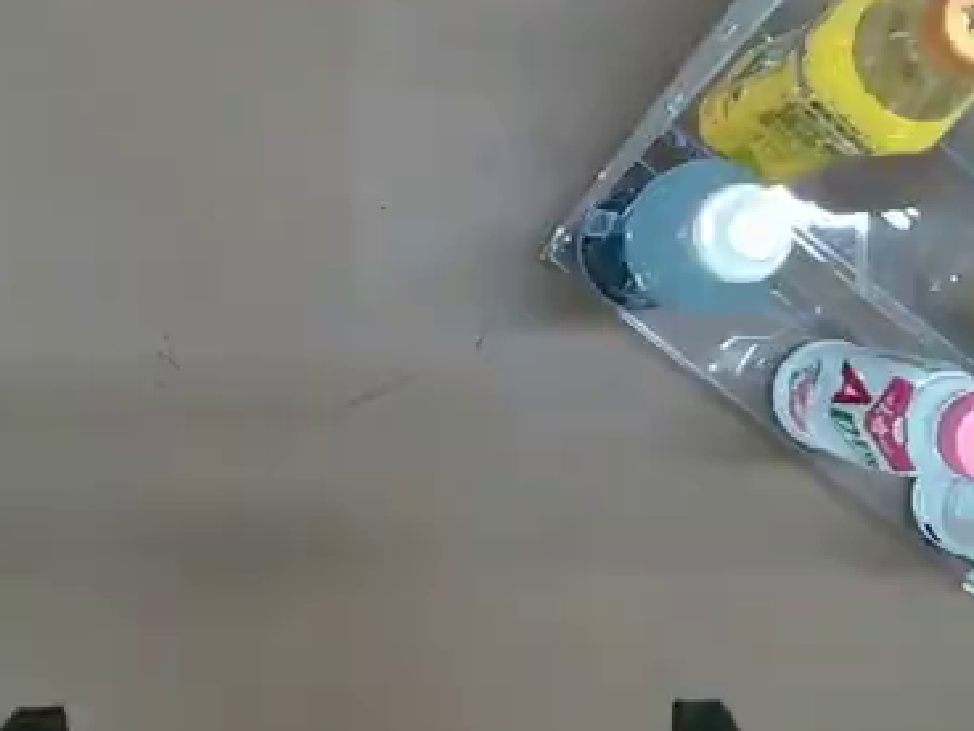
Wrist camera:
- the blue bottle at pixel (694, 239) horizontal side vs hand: right
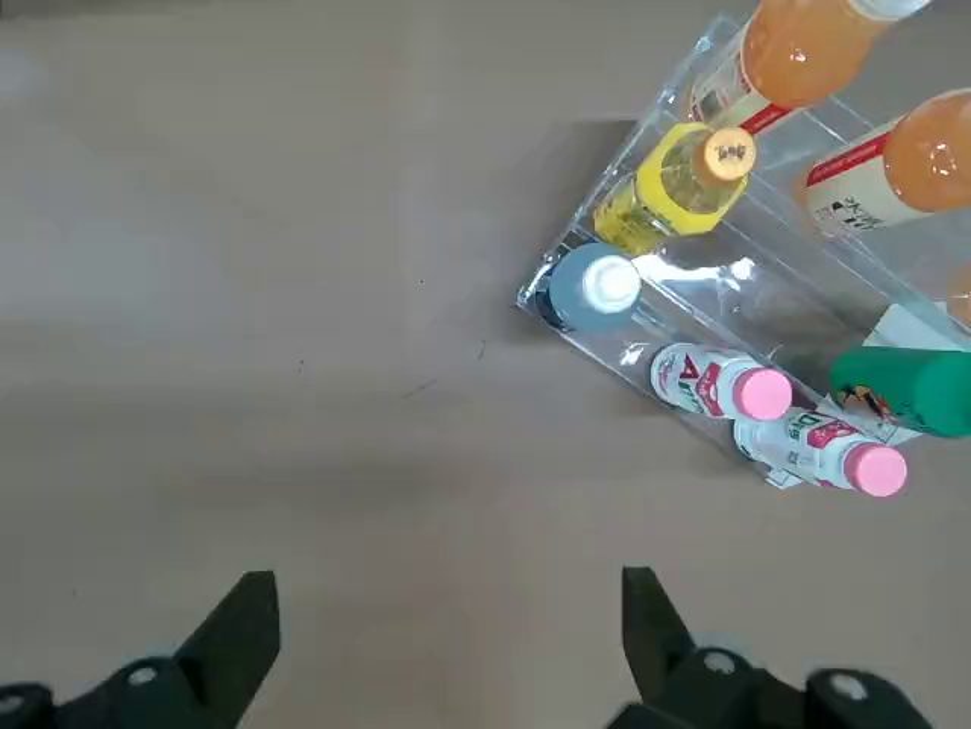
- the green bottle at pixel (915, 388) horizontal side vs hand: right
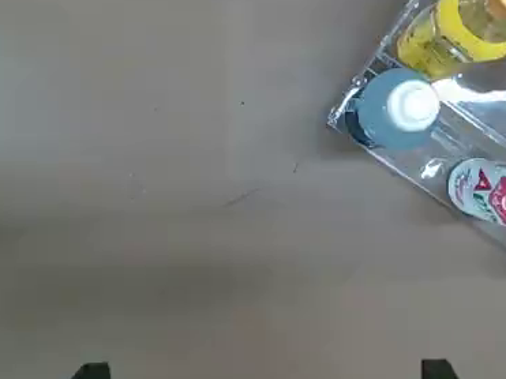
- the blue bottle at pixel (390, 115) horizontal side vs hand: right
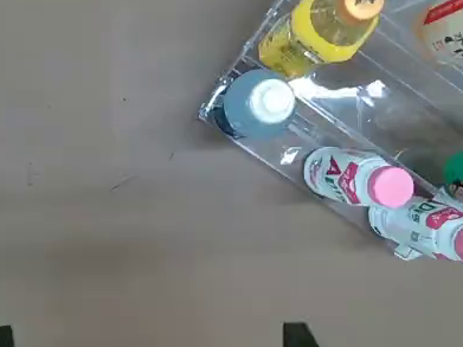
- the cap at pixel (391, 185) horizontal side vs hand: right
